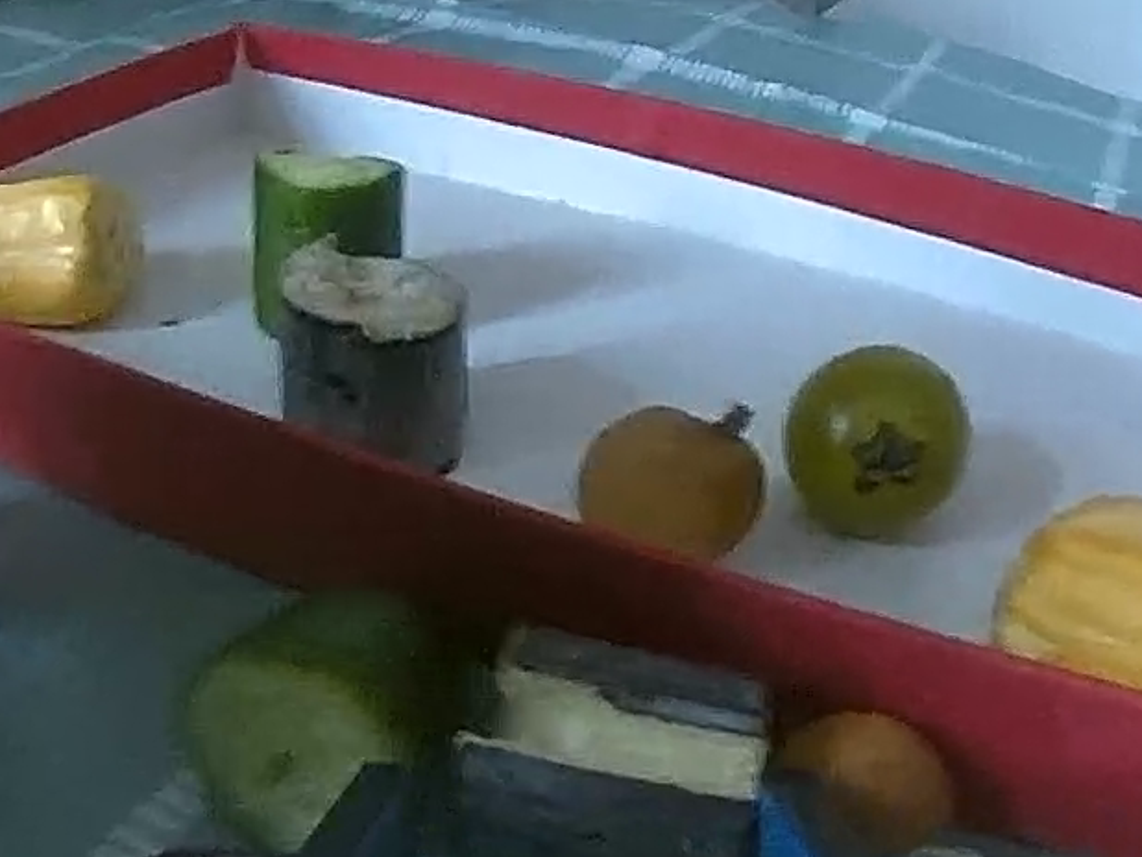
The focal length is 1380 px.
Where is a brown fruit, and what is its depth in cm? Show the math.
Pixel: (682, 482)
Edge pixels: (577, 483), (764, 483)
Apparent span = 764 − 577 = 187 px
Real span ≈ 3.2 cm
Depth = focal length × real span / apparent span = 1380 × 3.2 / 187 = 23.6 cm
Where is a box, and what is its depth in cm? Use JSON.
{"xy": [640, 250], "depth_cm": 35.2}
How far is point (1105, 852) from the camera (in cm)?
18.5
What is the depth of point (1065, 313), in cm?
33.8
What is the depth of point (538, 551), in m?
0.19
